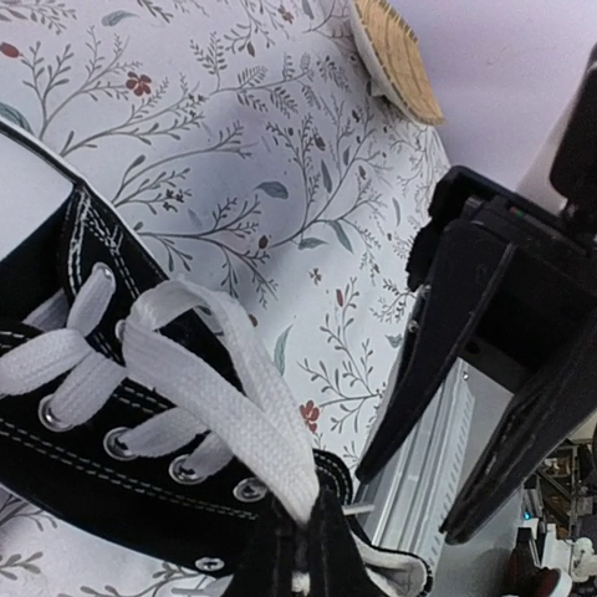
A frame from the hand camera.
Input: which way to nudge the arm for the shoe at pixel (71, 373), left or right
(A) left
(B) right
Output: (A)
